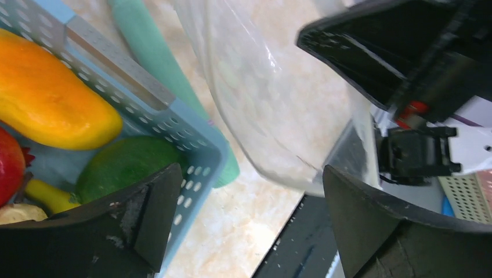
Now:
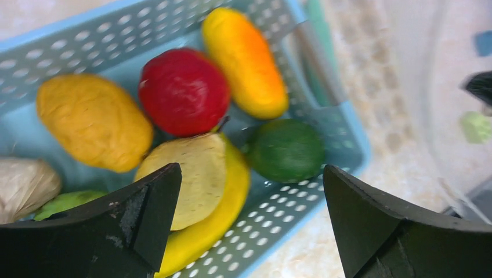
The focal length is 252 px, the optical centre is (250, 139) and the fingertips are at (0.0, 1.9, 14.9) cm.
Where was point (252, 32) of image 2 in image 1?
[17, 49]
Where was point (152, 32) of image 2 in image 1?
out of view
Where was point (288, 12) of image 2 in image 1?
[42, 11]
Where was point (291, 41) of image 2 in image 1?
[77, 46]
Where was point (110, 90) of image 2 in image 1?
out of view
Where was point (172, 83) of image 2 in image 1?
out of view
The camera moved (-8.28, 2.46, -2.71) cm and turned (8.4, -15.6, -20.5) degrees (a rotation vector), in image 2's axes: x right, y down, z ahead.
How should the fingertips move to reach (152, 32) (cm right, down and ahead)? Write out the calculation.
In image 1: out of view, so can't triangulate
Depth by eye ≈ 21.5 cm
Right of the camera = (x − centre x) × depth ÷ focal length = (152 − 250) × 21.5 ÷ 252 = -8.4 cm
Down from the camera = (y − centre y) × depth ÷ focal length = (32 − 139) × 21.5 ÷ 252 = -9.1 cm
From the fingertips = (right, down, depth) − fingertips = (-8.4, -9.1, 21.5) − (0.0, 1.9, 14.9) = (-8.4, -11.0, 6.6) cm
Would the fingertips close on that exact spot? no
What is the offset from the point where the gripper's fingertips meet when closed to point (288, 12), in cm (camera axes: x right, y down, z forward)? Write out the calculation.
In image 1: (42, 11)
Lens distortion: small
Corrected for the turn = (42, 11) rotated by (-8.4, 15.6, 20.5) degrees = (184, 27)
Parallax in x = 184 − 288 = -104 px
Pixels from centre = 184 − 250 = -66 px
Depth = (focal length × move right − pixels from centre × move ahead) ÷ parallax = (252 × (-8.28) − (-66) × (-2.71)) ÷ (-104) = (-2086.56 − 178.86) ÷ (-104) = -2265.42 ÷ (-104) = 21.8 cm
Right of the camera = (x − centre x) × depth ÷ focal length = (288 − 250) × 21.8 ÷ 252 = 3.3 cm
Down from the camera = (y − centre y) × depth ÷ focal length = (12 − 139) × 21.8 ÷ 252 = -11.0 cm
From the fingertips = (right, down, depth) − fingertips = (3.3, -11.0, 21.8) − (0.0, 1.9, 14.9) = (3.3, -12.9, 6.9) cm
Would the fingertips close on that exact spot? no
